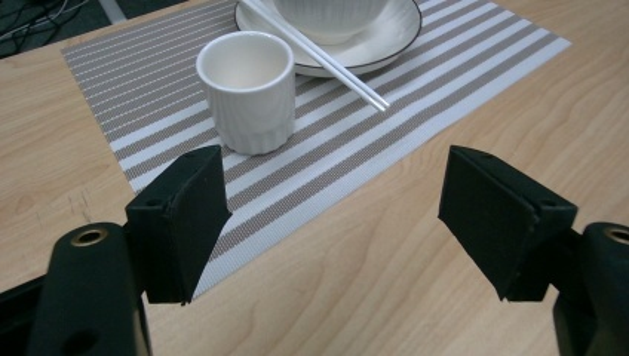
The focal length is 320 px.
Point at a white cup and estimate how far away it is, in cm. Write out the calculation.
Position in the image: (245, 63)
Edge pixels: (245, 31), (245, 153)
Size in pixels = 153 - 31 = 122 px
True size ≈ 8.9 cm
Distance from the camera = focal length * true size / size in pixels = 320 * 8.9 / 122 = 23.3 cm
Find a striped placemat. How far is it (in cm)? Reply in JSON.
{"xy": [479, 48], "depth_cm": 34.4}
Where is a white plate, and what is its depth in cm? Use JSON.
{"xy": [374, 48], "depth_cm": 32.3}
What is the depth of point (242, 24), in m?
0.307
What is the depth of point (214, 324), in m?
0.187
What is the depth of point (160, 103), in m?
0.286
